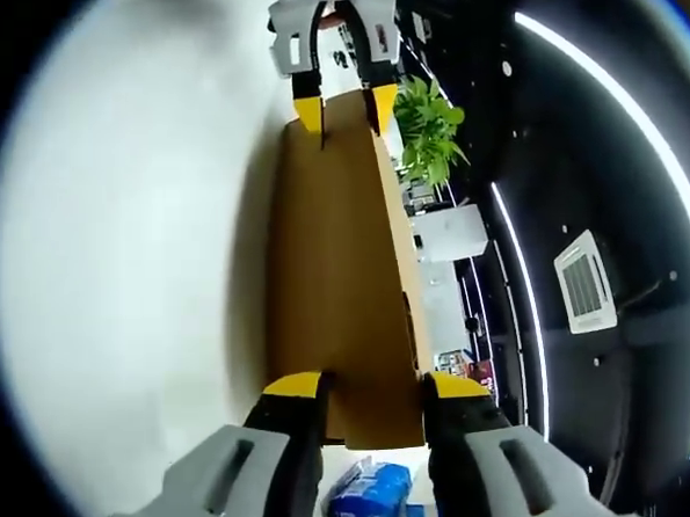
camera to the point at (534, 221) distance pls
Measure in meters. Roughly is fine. 2.60 m.
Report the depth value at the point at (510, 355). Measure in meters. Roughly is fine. 3.80 m.
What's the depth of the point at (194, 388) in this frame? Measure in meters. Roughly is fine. 0.09 m.
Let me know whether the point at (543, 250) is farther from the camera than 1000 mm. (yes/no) Yes.
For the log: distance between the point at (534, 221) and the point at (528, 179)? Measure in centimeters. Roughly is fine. 60 cm.
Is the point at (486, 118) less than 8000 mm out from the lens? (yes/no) Yes.
